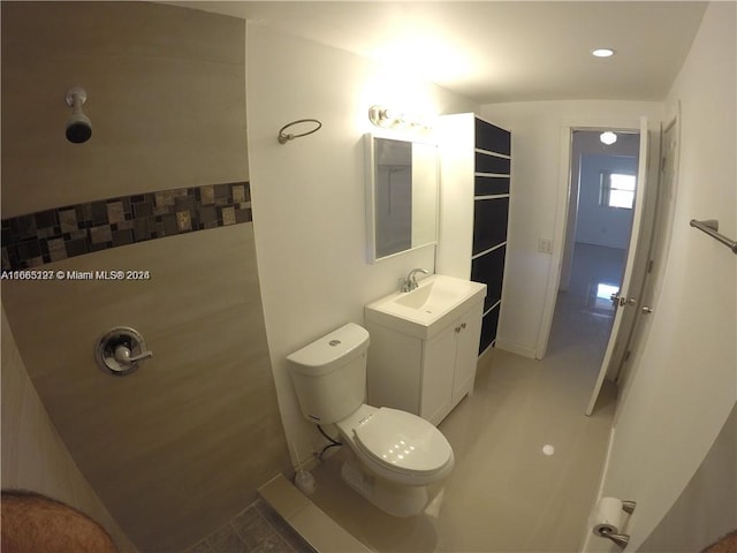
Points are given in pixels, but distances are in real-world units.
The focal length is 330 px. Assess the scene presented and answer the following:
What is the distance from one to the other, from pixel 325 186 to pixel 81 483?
4.94 feet

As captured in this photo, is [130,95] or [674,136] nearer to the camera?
[130,95]

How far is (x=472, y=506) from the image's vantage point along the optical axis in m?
1.73

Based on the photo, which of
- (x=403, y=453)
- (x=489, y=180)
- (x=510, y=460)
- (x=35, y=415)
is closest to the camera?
(x=35, y=415)

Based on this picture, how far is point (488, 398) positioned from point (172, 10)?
280 cm

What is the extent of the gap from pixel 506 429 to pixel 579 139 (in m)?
3.83

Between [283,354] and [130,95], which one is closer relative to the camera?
[130,95]

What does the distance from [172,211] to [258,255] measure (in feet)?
1.25

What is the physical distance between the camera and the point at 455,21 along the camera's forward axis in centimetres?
124

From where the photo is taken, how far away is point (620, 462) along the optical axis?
4.64 feet

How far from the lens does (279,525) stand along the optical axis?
160 cm

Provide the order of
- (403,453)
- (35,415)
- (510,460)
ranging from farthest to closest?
(510,460), (403,453), (35,415)

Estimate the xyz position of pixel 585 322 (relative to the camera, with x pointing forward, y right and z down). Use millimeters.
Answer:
(3750, 2451, 514)

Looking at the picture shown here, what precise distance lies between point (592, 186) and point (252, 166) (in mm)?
7605

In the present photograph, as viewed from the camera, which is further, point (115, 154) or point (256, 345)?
point (256, 345)

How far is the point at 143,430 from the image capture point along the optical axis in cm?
127

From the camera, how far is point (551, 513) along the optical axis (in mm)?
1688

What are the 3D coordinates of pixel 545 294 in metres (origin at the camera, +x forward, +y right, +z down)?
(2.90, 1.55, 0.16)

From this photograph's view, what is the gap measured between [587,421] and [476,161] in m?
1.95

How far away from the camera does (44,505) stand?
53 centimetres

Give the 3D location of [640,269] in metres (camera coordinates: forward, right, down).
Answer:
(2.50, 2.05, -0.06)

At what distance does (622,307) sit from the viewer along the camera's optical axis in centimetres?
203

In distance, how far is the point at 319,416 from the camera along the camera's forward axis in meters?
1.68
